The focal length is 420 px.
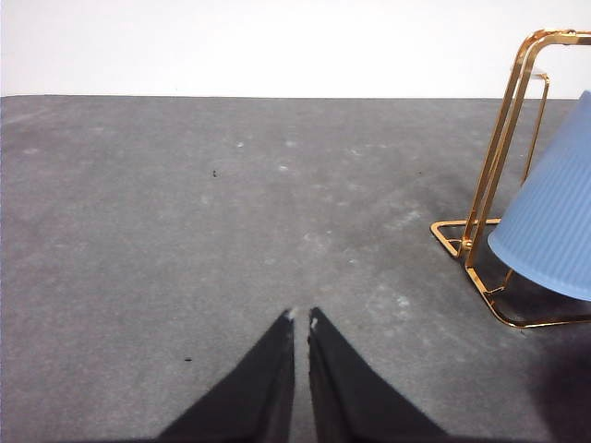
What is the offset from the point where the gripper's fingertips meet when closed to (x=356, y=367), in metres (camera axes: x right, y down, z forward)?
(0.010, 0.001, -0.036)

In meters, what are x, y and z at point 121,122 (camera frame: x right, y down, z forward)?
(-0.252, -0.139, 0.587)

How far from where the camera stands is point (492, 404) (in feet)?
0.79

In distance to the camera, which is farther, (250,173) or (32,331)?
(250,173)

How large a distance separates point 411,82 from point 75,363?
0.66 metres

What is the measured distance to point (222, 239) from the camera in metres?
0.36

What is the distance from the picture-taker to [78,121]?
58.3cm

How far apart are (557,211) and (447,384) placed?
12.1 cm

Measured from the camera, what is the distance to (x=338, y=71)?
0.70 meters

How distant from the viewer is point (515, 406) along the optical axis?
0.24 meters

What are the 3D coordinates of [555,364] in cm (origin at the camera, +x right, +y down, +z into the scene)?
(16.1, 9.0, 26.8)

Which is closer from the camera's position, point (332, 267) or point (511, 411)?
point (511, 411)

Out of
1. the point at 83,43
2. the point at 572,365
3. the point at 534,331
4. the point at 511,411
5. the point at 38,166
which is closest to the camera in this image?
the point at 511,411

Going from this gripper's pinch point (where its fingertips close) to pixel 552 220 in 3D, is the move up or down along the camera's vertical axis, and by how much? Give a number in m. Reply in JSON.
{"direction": "up", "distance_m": 0.031}

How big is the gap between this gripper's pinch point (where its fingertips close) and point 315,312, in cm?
0.4

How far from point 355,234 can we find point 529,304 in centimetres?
14.6

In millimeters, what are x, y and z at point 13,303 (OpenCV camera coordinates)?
(-200, 56, 291)

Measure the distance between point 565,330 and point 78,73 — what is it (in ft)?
2.37

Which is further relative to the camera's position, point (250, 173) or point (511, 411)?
point (250, 173)

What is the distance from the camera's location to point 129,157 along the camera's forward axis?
1.623 feet

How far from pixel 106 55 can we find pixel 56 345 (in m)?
0.54

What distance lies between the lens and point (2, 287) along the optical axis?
0.996 ft

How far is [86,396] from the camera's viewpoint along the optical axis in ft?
0.77

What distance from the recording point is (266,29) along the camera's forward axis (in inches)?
25.86

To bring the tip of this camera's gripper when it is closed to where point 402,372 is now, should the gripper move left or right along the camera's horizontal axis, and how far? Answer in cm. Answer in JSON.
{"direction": "right", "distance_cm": 6.0}

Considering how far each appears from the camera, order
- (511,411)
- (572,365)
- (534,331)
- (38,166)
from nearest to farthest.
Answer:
1. (511,411)
2. (572,365)
3. (534,331)
4. (38,166)

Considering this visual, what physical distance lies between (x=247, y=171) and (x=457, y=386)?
31.6cm
